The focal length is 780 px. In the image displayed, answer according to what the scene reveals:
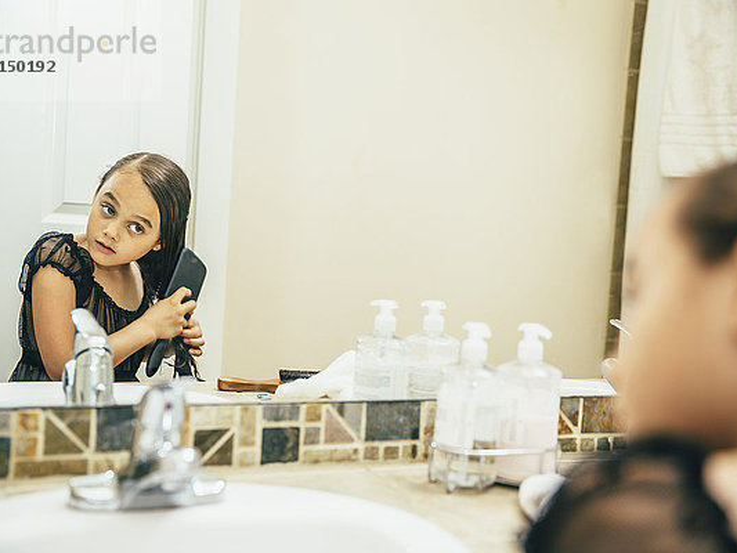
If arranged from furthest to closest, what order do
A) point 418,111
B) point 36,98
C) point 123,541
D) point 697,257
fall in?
point 418,111 > point 36,98 > point 123,541 > point 697,257

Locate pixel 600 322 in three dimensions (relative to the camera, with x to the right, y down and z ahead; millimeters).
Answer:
(385, 77, 1291)

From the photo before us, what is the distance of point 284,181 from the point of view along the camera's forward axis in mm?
1141

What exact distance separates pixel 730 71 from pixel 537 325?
623mm

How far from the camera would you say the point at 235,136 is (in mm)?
1104

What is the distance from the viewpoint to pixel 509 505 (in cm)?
94

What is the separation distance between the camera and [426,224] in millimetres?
1216

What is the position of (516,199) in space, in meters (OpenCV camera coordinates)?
(0.24, -0.12, 1.26)

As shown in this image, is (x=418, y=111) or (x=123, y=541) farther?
(x=418, y=111)

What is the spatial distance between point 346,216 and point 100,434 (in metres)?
0.47

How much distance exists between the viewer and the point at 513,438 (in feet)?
3.37

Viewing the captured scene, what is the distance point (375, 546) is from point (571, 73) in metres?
0.83

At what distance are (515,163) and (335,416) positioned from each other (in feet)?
1.65

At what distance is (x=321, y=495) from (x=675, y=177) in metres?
0.70

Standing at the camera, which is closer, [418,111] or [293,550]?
[293,550]

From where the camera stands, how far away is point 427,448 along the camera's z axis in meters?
1.09

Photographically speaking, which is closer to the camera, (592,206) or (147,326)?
(147,326)

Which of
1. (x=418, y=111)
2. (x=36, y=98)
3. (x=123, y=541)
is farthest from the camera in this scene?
(x=418, y=111)

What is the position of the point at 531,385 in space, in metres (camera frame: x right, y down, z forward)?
(0.22, 0.15, 1.07)

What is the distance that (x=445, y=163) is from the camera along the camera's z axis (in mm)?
1208

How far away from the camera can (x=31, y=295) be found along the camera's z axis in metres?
1.02

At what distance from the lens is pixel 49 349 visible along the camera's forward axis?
1.02m

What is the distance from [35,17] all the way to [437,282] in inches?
26.5
